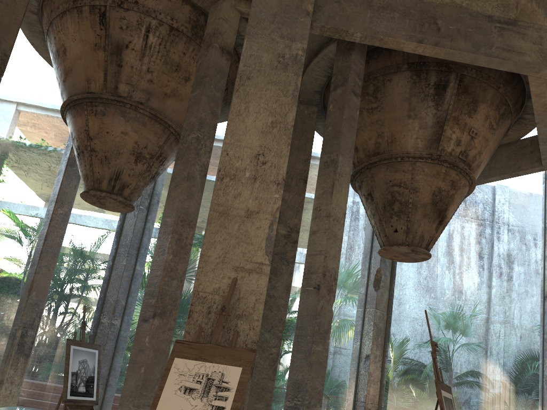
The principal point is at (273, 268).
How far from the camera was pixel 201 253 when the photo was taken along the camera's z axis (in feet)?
13.5

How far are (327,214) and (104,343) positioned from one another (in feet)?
18.4

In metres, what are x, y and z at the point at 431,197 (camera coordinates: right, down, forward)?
(2.35, -1.05, 7.00)

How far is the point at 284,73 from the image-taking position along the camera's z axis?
4596 mm

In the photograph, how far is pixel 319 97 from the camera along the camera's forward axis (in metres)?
8.29

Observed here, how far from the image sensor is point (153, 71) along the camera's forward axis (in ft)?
22.0

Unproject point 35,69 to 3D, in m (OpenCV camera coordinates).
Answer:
(-10.89, -9.13, 21.49)

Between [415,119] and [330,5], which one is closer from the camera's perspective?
[330,5]

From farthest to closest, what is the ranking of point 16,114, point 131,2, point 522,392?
1. point 522,392
2. point 16,114
3. point 131,2

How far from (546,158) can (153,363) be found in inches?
279

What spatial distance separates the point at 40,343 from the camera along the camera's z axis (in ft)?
114

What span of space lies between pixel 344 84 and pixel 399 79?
102 cm

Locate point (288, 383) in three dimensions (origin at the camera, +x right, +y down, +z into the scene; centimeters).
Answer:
(18, 134, 547)

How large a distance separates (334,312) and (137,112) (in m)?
37.5

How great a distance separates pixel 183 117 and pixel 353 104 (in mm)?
2643

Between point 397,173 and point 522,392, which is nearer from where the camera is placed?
point 397,173

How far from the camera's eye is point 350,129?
20.4 ft

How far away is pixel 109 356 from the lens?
30.2 ft

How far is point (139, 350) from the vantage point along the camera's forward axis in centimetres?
533

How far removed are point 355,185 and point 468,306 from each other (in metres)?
46.6

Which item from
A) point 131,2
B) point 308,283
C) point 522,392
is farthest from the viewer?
point 522,392

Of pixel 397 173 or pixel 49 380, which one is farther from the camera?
pixel 49 380

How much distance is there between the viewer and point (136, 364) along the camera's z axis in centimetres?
529
